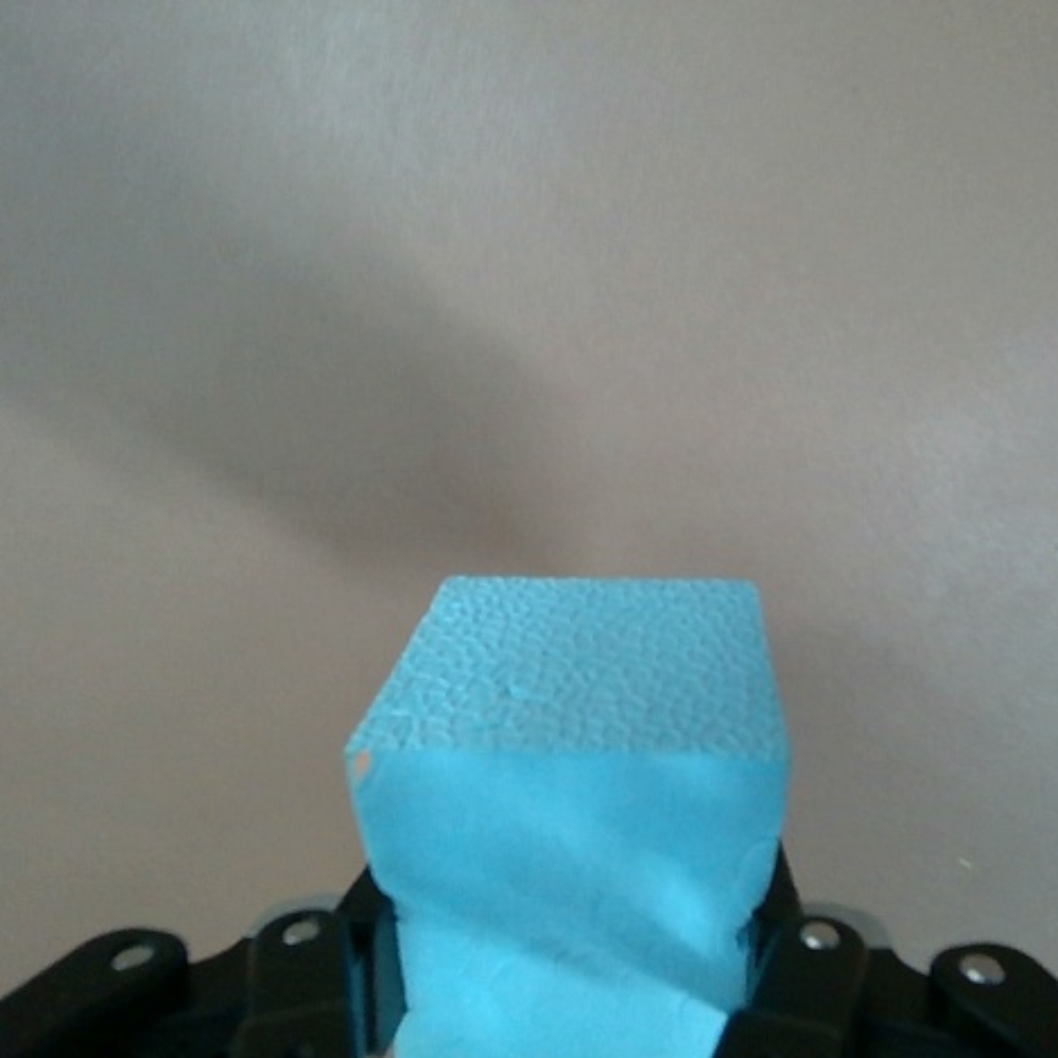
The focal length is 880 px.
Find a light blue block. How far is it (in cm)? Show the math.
Location: (573, 756)
Endpoints: (362, 831), (778, 831)
Apparent size = 778 − 362 = 416 px
Real size ≈ 5.6 cm
Distance from the camera = focal length × real size ÷ apparent size = 880 × 5.6 ÷ 416 = 11.8 cm
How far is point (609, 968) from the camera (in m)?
0.124
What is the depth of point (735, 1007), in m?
0.127
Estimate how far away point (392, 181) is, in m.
0.253
